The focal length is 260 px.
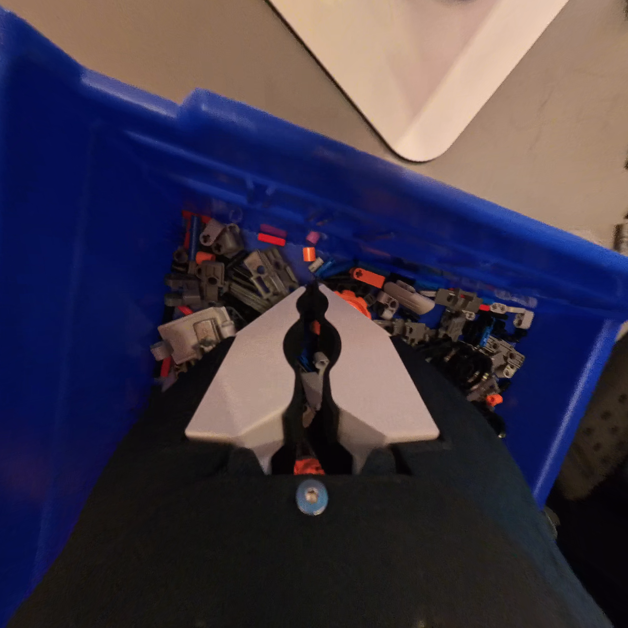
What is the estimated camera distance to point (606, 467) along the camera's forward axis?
9.93 inches

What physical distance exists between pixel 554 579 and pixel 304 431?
139 millimetres

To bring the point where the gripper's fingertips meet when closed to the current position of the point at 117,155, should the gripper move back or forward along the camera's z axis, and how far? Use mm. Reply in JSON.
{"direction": "back", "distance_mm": 71}

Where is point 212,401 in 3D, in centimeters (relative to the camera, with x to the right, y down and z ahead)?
(-2.8, 2.4, 7.2)

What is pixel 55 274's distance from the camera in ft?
0.23

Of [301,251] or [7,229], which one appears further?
[301,251]

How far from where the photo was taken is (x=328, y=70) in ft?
0.48

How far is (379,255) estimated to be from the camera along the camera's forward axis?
14.2 centimetres

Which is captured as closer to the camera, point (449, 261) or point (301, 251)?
point (449, 261)

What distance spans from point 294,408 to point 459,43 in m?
0.23

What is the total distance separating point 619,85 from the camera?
19.5 cm

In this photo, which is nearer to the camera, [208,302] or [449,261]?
[449,261]

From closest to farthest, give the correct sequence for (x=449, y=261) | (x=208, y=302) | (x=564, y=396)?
(x=449, y=261) < (x=208, y=302) < (x=564, y=396)

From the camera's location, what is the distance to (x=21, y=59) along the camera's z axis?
0.05 meters

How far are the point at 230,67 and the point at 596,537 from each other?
47.2 centimetres

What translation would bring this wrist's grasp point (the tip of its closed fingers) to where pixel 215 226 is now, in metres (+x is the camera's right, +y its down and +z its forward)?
(-0.053, -0.032, -0.010)

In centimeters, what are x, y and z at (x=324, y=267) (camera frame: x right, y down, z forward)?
(0.6, -2.9, 16.2)

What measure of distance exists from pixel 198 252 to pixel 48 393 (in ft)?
0.28

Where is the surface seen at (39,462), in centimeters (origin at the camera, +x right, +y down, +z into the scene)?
(-8.3, 4.5, 7.9)

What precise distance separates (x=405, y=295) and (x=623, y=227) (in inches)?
8.21

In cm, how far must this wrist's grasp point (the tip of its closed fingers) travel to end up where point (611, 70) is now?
27.2

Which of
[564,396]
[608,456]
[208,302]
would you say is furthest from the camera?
[608,456]

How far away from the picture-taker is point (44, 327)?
7.0cm

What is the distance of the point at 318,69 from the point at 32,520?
0.23 metres

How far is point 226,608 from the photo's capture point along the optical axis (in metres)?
0.04

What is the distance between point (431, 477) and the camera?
0.06 meters

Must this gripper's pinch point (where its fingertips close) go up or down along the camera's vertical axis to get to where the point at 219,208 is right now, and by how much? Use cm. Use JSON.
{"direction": "up", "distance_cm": 3.3}
